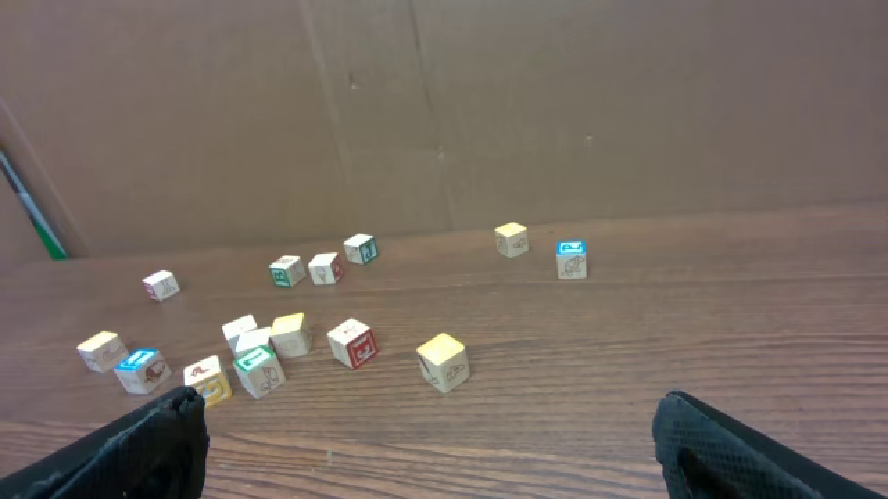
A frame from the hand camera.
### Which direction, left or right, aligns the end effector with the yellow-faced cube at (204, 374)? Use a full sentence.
In the photo, the yellow-faced cube at (204, 374) is found to the left of the gripper.

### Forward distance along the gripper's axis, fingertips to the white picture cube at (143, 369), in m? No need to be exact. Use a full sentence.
The forward distance from the fingertips along the approach axis to the white picture cube at (143, 369) is 0.26 m.

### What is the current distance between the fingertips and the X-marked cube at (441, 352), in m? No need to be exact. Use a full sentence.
From the end effector fingertips to the X-marked cube at (441, 352) it is 0.26 m.

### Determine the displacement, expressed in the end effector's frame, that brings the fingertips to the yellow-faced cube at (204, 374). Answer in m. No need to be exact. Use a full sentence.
In the end effector's own frame, reaching the yellow-faced cube at (204, 374) takes a move of 0.21 m to the left, 0.19 m down and 0.24 m forward.

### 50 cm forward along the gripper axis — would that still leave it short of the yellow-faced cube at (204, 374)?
No.

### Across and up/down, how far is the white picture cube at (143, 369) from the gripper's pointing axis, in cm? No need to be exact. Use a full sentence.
To line the gripper up with the white picture cube at (143, 369) in its own frame, it should move 28 cm to the left and 21 cm down.

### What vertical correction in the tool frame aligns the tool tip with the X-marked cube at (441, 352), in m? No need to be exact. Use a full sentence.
For the arm to point straight at the X-marked cube at (441, 352), its up/down shift in the gripper's own frame is 0.15 m down.

